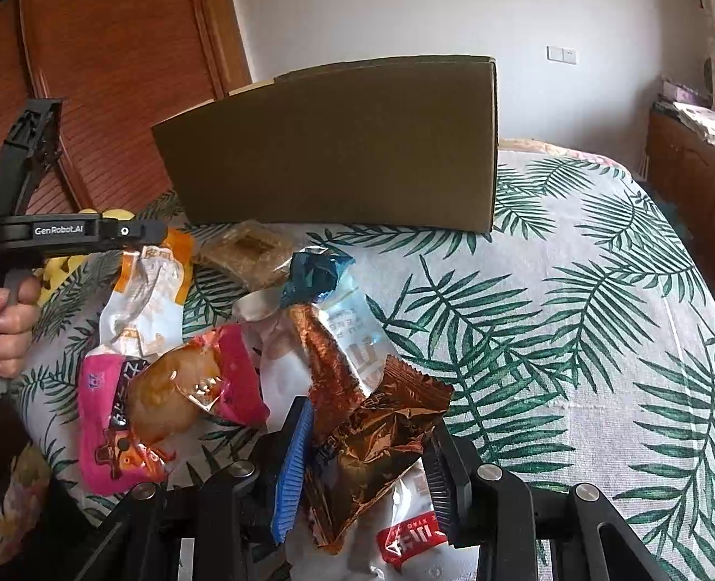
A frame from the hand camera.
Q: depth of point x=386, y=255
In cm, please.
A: 23.1 centimeters
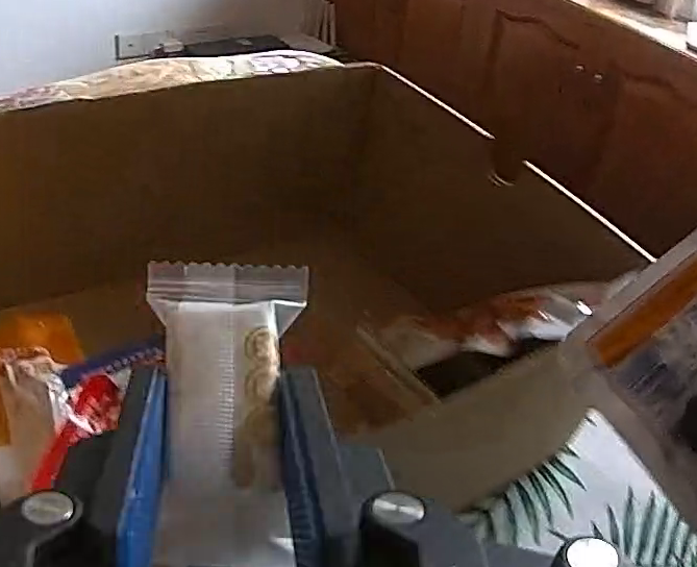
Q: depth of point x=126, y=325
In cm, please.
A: 36.0 centimeters
